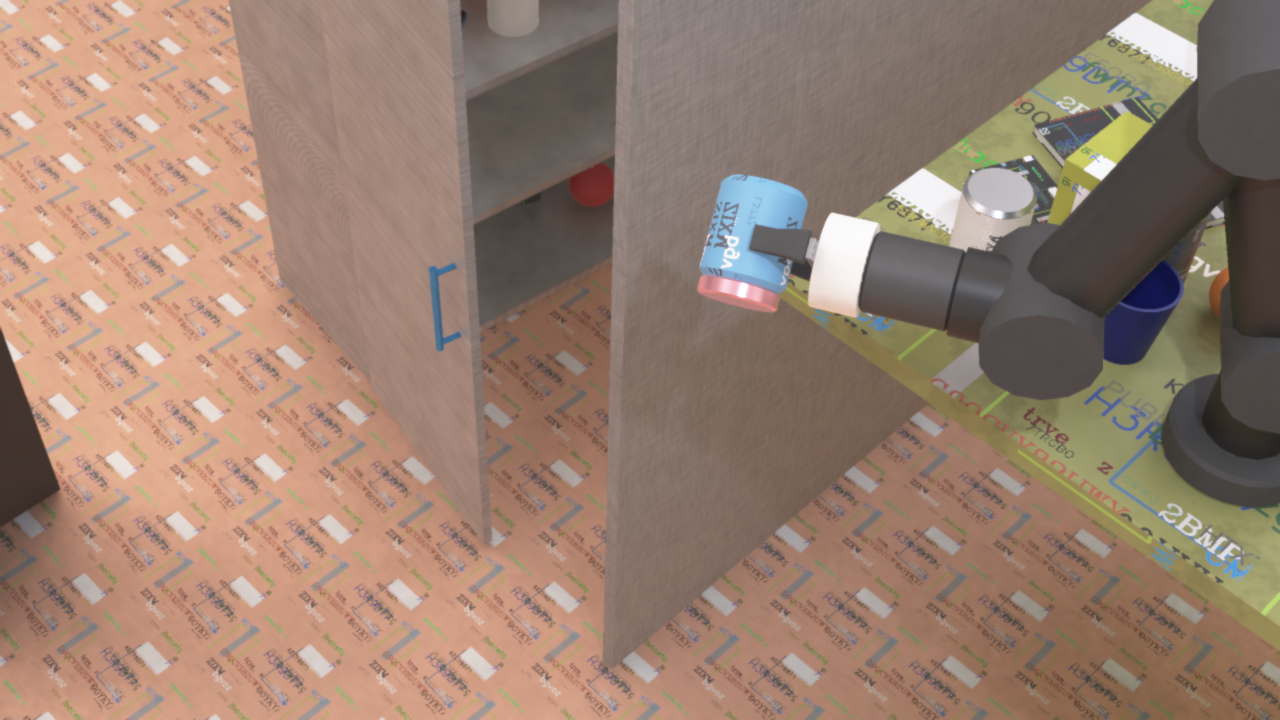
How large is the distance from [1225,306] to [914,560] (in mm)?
1172

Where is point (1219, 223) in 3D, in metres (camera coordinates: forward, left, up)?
(1.669, -0.569, 0.134)

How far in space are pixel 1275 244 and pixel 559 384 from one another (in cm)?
159.0

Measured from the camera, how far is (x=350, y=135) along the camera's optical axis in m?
2.258

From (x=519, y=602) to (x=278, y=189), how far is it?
755 millimetres

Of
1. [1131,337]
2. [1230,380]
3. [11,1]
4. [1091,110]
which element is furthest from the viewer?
[11,1]

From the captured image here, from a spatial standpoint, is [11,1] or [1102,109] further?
[11,1]

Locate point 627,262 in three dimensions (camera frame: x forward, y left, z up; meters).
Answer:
(1.779, 0.013, 0.102)

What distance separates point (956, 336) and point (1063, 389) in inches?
3.69

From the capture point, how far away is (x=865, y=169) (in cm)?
207.0

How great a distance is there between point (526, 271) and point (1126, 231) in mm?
1700

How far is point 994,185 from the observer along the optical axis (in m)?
1.516

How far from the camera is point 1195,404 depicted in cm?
146.6

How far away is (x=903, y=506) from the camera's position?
8.462 ft

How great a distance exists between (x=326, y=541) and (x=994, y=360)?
1405 millimetres

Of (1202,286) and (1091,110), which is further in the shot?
(1091,110)

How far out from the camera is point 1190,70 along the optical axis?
6.004 feet

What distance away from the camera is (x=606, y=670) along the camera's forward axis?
237.3 cm

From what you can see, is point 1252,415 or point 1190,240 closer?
point 1252,415

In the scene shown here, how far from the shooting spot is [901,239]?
137.4 cm

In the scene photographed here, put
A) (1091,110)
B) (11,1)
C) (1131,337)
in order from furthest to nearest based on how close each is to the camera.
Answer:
(11,1) > (1091,110) > (1131,337)

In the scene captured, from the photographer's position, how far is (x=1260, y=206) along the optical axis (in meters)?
1.234

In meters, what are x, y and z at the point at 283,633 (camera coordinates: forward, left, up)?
(2.397, 0.503, -0.386)
